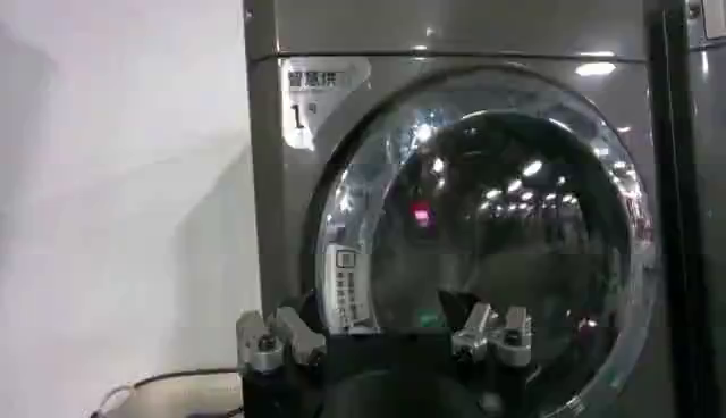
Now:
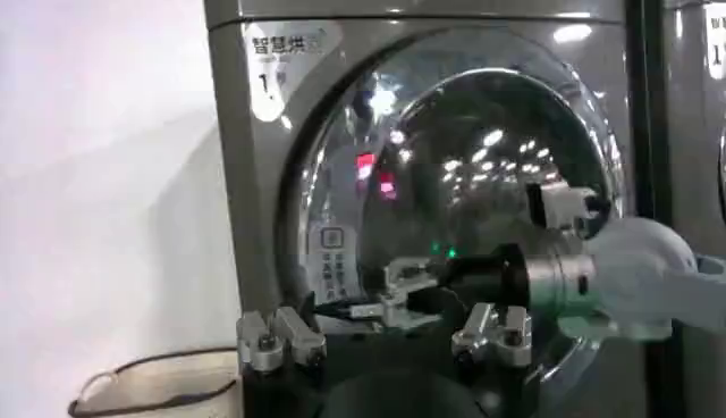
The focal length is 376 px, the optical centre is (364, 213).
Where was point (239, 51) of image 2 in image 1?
[275, 83]
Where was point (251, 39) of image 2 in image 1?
[286, 72]
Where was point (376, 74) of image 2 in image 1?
[403, 107]
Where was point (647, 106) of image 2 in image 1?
[672, 142]
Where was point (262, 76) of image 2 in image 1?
[295, 107]
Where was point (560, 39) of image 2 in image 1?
[583, 76]
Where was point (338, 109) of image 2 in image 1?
[365, 139]
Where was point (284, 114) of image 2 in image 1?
[314, 141]
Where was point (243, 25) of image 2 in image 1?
[279, 60]
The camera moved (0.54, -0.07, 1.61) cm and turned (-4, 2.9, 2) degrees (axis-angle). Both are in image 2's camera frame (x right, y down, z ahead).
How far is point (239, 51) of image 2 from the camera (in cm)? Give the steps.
Same point in image 1: (275, 83)
Lens distortion: small
Without the rotation = (275, 83) rotated by (4, -2.9, -2) degrees = (247, 54)
Disparity in x = 247 − 239 = 8 px, too small to triangulate
Depth ≈ 47.3 cm
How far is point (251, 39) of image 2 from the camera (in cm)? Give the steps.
Same point in image 1: (286, 72)
Lens distortion: small
Without the rotation = (286, 72) rotated by (4, -2.9, -2) degrees = (258, 43)
Disparity in x = 258 − 251 = 7 px, too small to triangulate
Depth ≈ 47.2 cm
